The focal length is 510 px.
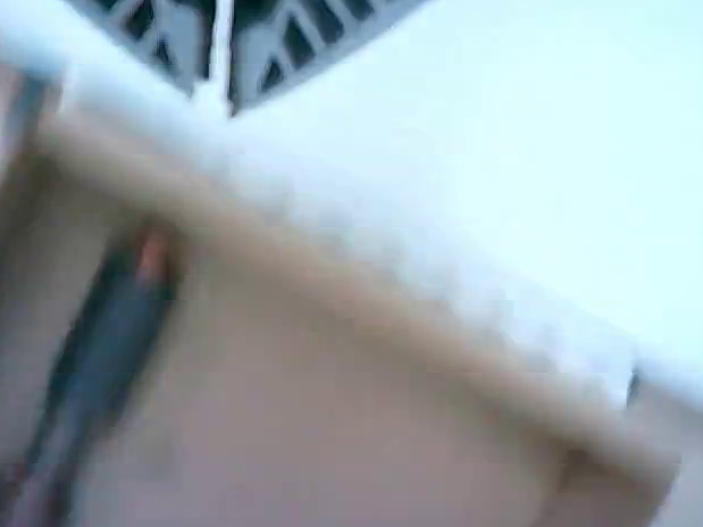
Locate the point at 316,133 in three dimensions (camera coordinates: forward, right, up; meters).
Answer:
(0.295, -0.020, 0.075)

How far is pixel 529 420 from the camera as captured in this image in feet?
0.884

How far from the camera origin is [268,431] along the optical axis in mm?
267

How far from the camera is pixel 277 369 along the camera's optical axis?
27.5 centimetres

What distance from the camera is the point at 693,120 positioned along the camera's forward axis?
299 millimetres

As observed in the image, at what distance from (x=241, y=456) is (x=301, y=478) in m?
0.033

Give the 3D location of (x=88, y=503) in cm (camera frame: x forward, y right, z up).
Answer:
(25.8, -13.1, -12.0)

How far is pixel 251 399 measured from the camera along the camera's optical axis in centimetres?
27.1

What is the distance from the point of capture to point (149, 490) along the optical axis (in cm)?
26.0

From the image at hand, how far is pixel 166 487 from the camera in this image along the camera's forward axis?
26.0 centimetres

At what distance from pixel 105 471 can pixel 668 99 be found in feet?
1.213

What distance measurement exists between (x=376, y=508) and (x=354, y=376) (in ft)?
0.211

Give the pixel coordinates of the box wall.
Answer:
(333,276)

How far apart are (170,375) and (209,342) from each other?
0.084ft

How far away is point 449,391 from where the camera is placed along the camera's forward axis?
273mm
